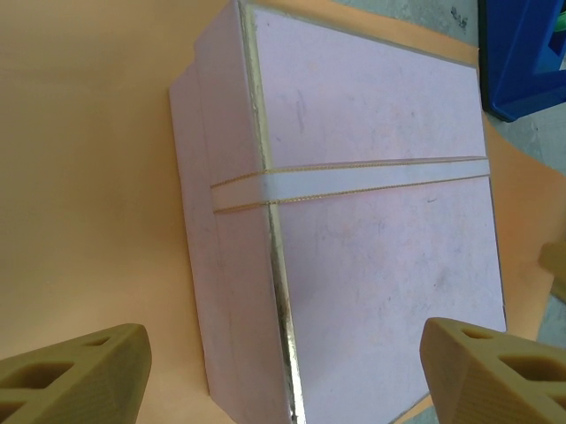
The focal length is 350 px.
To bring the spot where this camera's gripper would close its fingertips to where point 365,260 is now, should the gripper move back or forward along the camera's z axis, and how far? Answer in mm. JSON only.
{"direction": "forward", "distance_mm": 29}

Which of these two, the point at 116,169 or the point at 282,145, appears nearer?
the point at 282,145

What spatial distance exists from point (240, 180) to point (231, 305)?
47 millimetres

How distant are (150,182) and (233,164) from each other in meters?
0.06

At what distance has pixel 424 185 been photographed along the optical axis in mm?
147

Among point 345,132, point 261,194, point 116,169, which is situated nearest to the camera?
point 261,194

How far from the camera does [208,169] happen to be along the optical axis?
0.13 meters

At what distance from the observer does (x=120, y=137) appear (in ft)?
0.47

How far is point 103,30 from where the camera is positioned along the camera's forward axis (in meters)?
0.14

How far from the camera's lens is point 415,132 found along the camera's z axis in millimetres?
145

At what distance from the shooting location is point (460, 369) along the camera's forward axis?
2.96 inches

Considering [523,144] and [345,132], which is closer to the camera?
[345,132]

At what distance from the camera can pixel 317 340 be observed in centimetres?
10.8

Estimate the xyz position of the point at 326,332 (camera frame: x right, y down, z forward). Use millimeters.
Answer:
(15, 39, 110)

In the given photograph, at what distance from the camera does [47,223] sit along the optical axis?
0.411 feet

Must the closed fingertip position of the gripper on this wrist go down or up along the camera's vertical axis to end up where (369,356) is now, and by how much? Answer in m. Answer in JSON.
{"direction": "down", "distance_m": 0.018}

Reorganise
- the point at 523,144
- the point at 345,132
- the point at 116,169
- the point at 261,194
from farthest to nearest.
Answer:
1. the point at 523,144
2. the point at 116,169
3. the point at 345,132
4. the point at 261,194

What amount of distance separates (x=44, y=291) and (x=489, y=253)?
0.20 meters

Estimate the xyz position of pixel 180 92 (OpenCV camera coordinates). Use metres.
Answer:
(-0.040, -0.048, 0.141)

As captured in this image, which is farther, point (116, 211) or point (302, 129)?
point (116, 211)

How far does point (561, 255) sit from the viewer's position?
211 mm

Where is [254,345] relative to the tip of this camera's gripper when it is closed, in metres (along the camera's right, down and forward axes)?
(-0.009, 0.011, 0.019)

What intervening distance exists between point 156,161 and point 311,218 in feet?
0.26

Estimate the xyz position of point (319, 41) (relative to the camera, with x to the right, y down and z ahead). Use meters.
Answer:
(0.013, -0.056, 0.115)

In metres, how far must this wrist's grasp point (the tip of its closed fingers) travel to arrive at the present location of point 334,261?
0.03

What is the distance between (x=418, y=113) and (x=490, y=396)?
11.4 cm

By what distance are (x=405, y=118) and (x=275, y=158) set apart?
0.07 m
